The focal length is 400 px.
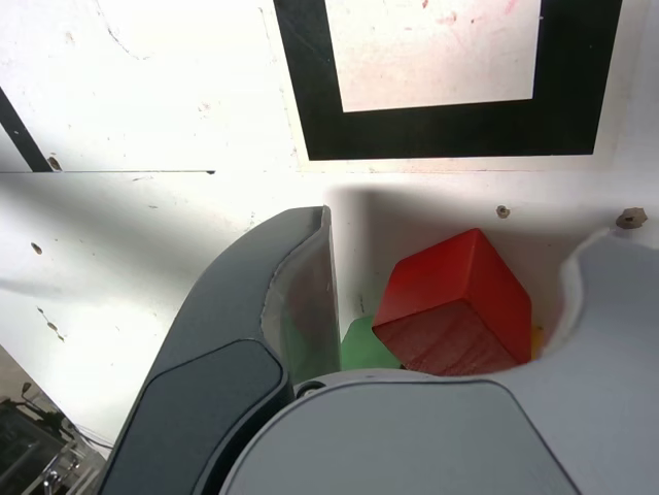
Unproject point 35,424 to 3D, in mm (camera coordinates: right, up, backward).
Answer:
(-1629, -986, -2231)

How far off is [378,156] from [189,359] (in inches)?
4.09

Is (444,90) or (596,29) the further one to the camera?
(444,90)

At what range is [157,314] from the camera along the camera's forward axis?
0.939 ft

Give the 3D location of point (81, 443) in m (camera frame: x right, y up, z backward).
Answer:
(-1.319, -1.055, -2.147)

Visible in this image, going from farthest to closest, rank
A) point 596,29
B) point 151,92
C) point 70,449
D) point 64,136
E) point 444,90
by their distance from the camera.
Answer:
point 70,449 → point 64,136 → point 151,92 → point 444,90 → point 596,29

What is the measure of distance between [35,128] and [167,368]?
0.21 metres

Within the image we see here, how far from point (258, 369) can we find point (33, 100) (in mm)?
216

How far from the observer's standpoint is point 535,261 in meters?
0.15

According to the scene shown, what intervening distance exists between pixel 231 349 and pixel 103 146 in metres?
0.18

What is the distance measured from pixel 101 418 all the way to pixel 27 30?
0.46 metres

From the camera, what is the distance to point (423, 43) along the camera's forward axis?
0.402 ft

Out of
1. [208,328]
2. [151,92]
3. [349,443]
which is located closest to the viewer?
[349,443]

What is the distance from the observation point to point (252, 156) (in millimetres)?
172

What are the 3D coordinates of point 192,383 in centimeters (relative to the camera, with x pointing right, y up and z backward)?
(-2.3, -2.3, -7.0)

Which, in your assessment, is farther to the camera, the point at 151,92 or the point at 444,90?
the point at 151,92

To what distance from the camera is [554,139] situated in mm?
124

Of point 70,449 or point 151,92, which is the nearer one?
point 151,92

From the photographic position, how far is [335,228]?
17.8 centimetres

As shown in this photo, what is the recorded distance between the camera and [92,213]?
244 millimetres

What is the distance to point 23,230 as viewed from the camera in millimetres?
290

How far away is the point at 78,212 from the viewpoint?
0.25 metres

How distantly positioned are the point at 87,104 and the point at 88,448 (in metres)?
2.57
